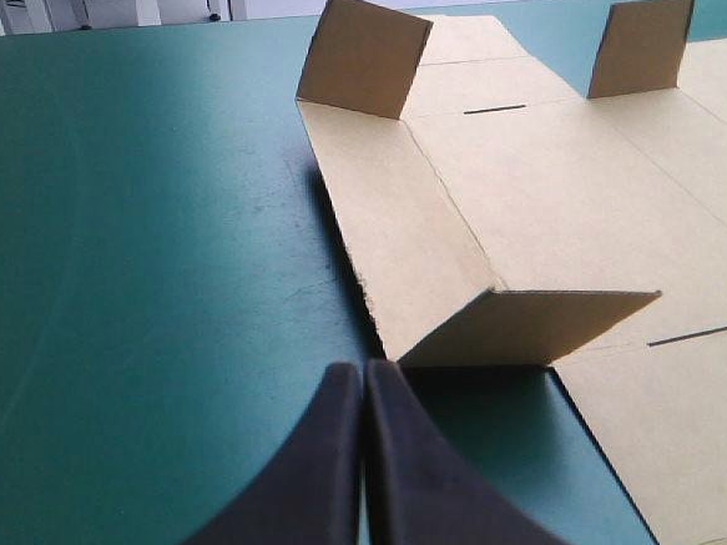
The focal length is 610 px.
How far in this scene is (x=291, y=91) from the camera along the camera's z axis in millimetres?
547

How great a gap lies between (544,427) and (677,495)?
60mm

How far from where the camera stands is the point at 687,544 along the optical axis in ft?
0.858

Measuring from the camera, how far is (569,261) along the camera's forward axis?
38.9 cm

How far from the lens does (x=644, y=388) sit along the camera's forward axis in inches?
12.57

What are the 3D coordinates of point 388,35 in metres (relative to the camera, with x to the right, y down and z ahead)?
(0.018, -0.175, 0.448)

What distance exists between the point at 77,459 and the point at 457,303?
205 mm

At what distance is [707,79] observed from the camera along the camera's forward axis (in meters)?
0.582

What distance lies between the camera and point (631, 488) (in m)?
0.279

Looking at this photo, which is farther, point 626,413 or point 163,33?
point 163,33

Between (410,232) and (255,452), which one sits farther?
(410,232)

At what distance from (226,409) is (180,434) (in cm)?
2.4

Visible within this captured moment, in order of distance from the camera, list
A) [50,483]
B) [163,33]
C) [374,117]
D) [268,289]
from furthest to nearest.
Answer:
[163,33] → [374,117] → [268,289] → [50,483]

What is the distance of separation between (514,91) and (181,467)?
0.434 meters

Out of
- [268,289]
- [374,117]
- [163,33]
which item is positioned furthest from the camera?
[163,33]

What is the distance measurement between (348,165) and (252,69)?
0.219m

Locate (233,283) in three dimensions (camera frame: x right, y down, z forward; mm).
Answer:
(-77, 7, 367)

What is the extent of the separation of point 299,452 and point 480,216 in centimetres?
35.3

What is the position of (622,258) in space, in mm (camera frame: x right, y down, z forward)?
(163, -9, 392)

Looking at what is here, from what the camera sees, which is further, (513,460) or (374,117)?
(374,117)

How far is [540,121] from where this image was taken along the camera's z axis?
51.9cm

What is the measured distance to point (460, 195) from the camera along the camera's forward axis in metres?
0.440

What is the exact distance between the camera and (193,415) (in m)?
0.299
